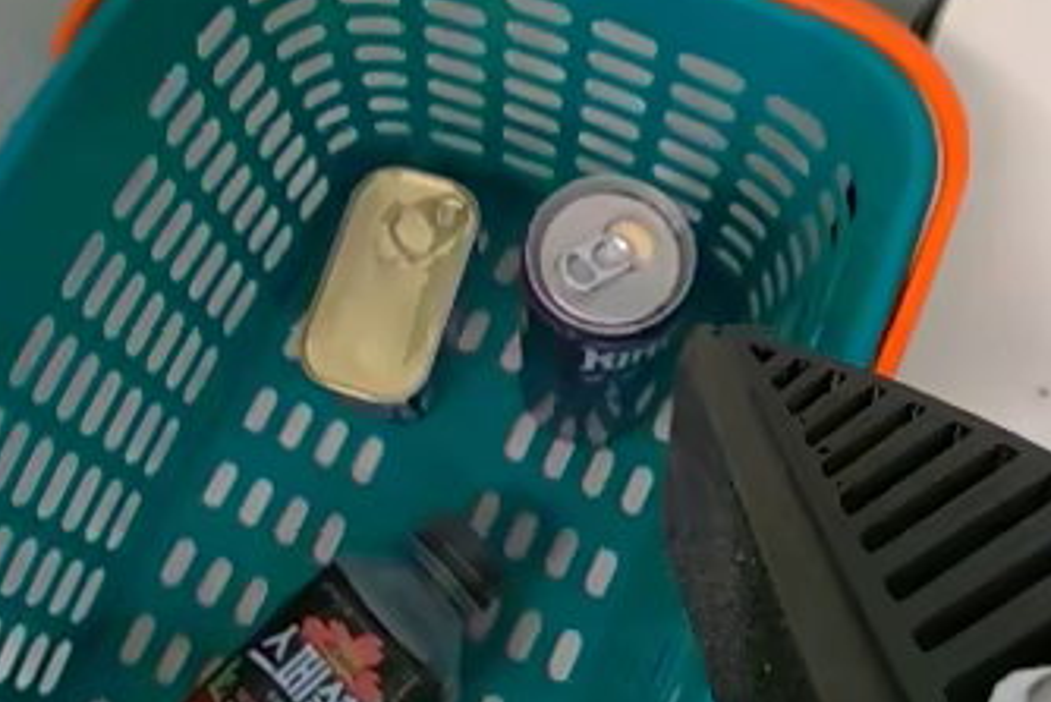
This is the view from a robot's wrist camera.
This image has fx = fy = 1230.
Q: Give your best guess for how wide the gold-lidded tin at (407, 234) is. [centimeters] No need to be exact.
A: Close to 5 centimeters.
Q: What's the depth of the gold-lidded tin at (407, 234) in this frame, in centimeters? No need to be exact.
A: I'd estimate 52 centimeters.
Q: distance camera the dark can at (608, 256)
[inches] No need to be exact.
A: It's roughly 16 inches from the lens.
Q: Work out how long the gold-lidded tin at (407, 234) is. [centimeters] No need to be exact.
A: around 10 centimeters
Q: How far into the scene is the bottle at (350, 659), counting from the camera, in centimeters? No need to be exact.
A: I'd say 44 centimeters.
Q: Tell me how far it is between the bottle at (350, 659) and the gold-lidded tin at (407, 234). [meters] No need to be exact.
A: Straight line: 0.17 meters.
